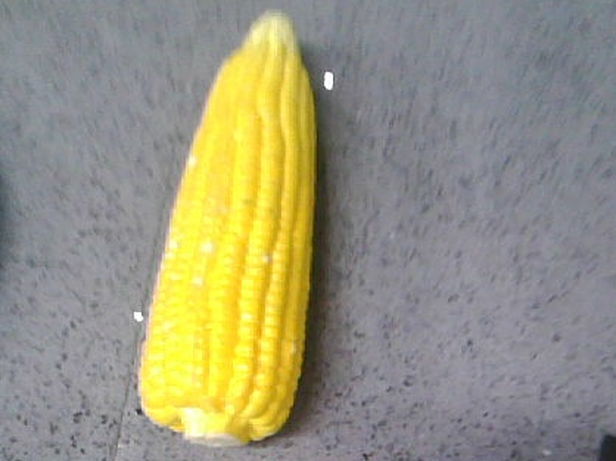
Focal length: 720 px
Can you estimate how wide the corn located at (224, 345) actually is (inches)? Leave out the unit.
2

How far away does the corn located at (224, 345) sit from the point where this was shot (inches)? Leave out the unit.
9

